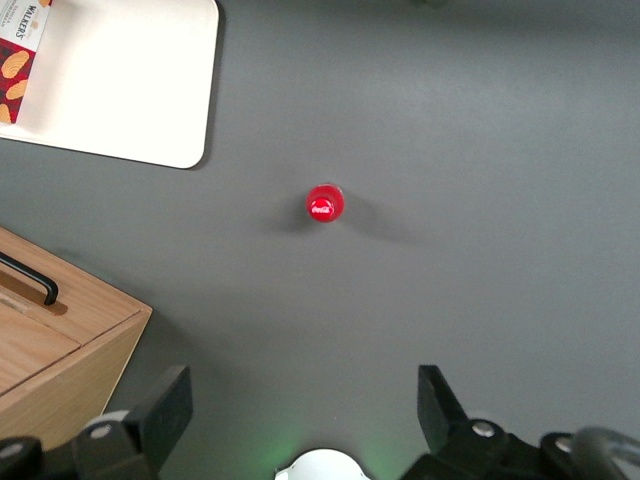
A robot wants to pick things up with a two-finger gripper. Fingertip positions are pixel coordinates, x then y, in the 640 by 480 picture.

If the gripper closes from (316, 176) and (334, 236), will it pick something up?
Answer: Yes

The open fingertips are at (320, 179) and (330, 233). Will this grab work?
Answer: Yes

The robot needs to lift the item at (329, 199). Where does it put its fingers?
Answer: [[300, 199], [346, 210]]

